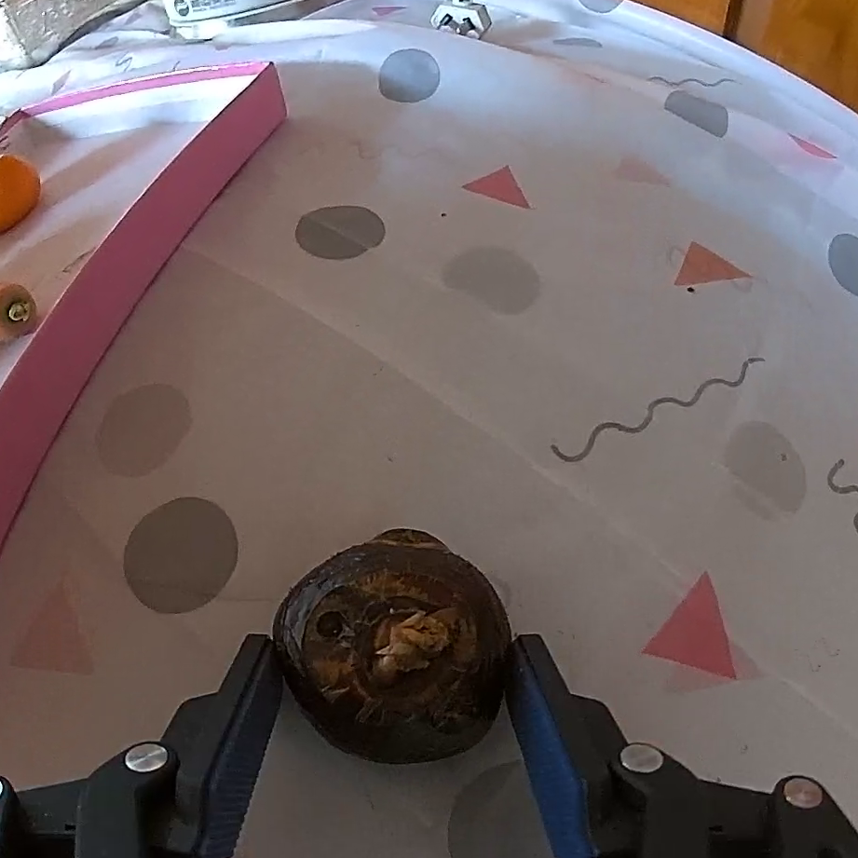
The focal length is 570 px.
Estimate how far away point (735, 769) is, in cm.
10.9
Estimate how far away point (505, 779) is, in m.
0.113
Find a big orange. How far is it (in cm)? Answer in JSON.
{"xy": [3, 191], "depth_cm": 19.2}
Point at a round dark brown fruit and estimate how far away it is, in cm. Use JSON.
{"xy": [391, 636], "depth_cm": 10.4}
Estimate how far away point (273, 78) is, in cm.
20.1
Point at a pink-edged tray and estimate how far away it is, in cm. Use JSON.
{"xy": [132, 161], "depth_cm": 22.0}
